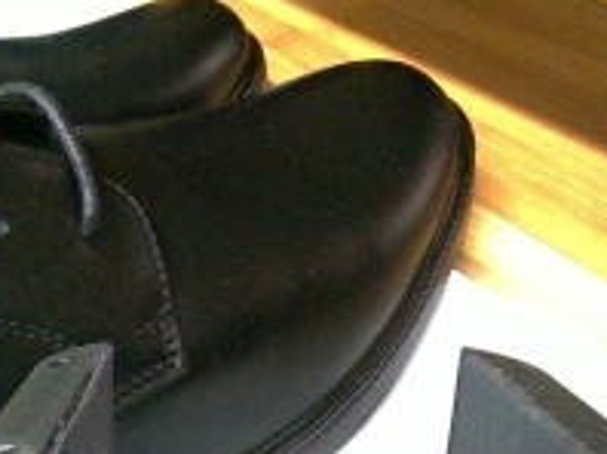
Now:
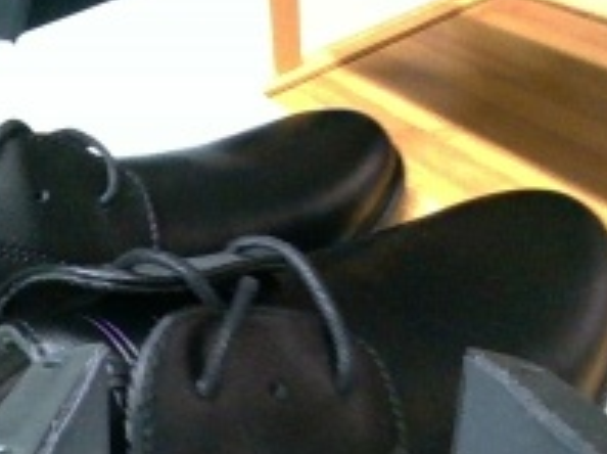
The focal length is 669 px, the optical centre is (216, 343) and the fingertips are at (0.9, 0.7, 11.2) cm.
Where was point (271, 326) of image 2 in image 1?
out of view
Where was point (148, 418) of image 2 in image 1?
out of view
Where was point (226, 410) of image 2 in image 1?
out of view
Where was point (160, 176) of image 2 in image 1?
out of view
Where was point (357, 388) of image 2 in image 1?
[110, 236]
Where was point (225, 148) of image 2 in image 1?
[55, 35]
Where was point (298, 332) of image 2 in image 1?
[28, 169]
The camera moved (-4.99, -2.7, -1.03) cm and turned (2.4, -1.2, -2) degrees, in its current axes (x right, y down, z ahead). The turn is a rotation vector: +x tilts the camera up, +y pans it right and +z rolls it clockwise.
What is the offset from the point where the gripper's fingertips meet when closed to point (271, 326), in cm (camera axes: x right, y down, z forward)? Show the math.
Same point in image 1: out of view, so can't triangulate
Estimated depth: about 14.3 cm
Right of the camera = (x - centre x) * depth / focal length = (271 - 216) * 14.3 / 669 = 1.2 cm
Down from the camera = (y - centre y) * depth / focal length = (326 - 343) * 14.3 / 669 = -0.4 cm
From the fingertips = (right, down, depth) - fingertips = (1.2, -0.4, 14.3) - (0.9, 0.7, 11.2) = (0.3, -1.1, 3.1) cm
Between the fingers? no
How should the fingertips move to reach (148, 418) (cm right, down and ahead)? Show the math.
Same point in image 1: out of view, so can't triangulate
Estimated depth: about 10.8 cm
Right of the camera = (x - centre x) * depth / focal length = (148 - 216) * 10.8 / 669 = -1.1 cm
Down from the camera = (y - centre y) * depth / focal length = (418 - 343) * 10.8 / 669 = 1.2 cm
From the fingertips = (right, down, depth) - fingertips = (-1.1, 1.2, 10.8) - (0.9, 0.7, 11.2) = (-2.0, 0.5, -0.4) cm
Between the fingers? yes
